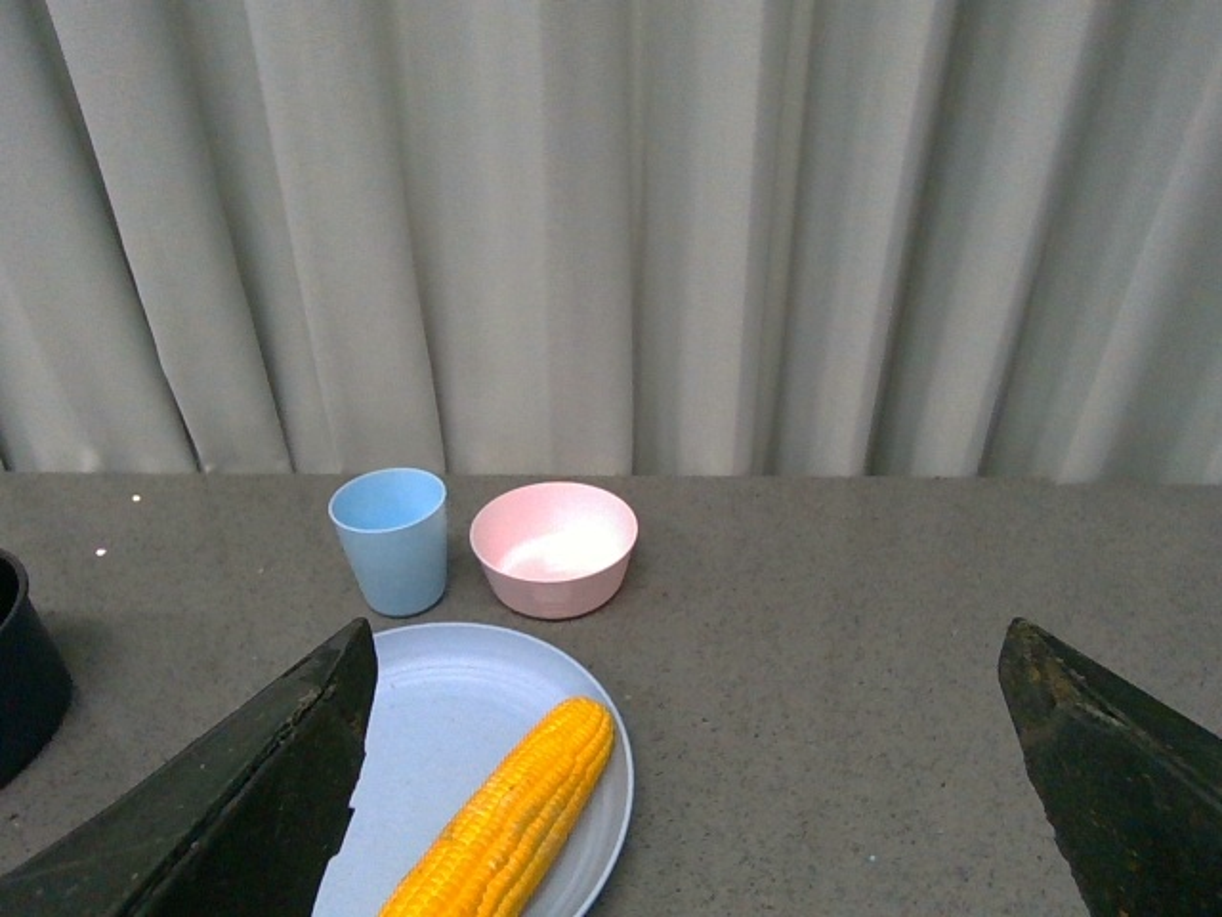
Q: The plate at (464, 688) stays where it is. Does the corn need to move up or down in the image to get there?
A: Up
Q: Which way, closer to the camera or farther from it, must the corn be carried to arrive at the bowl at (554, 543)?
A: Farther
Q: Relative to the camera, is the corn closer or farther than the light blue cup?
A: Closer
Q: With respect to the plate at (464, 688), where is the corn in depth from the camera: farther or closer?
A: Closer
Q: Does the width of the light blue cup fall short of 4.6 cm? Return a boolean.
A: False
